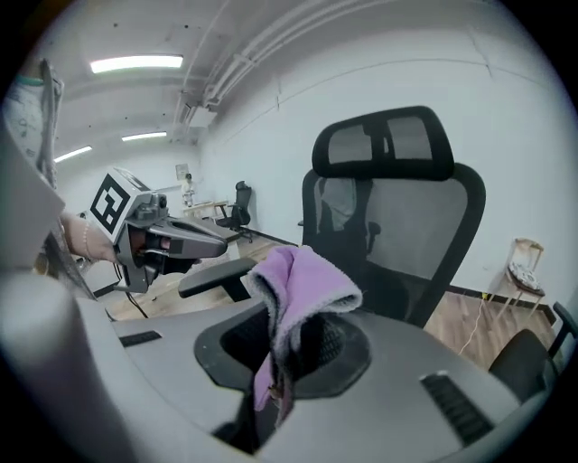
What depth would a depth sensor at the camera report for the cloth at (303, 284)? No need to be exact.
0.1 m
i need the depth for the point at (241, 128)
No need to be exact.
2.2 m
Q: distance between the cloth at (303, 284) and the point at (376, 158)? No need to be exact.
0.4 m
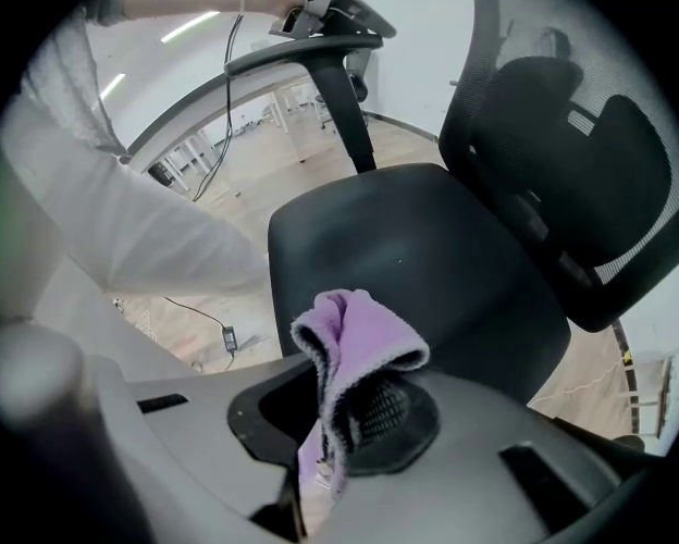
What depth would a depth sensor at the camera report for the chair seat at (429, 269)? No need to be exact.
0.2 m
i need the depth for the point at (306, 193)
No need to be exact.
0.3 m
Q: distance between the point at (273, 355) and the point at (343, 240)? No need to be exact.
0.6 m
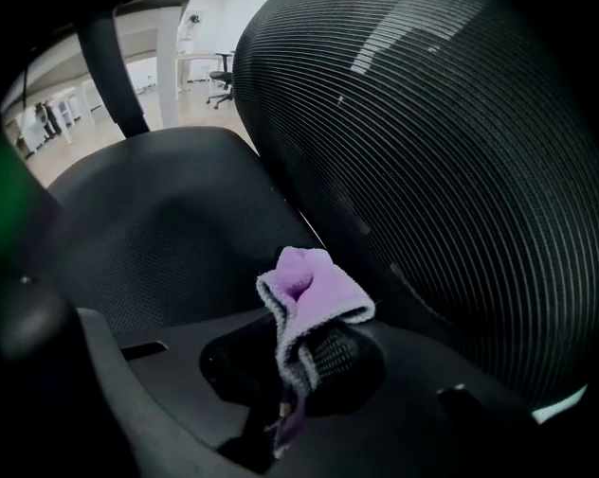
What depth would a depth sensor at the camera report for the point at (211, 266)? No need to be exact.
0.1 m
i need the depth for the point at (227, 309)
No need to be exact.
0.1 m
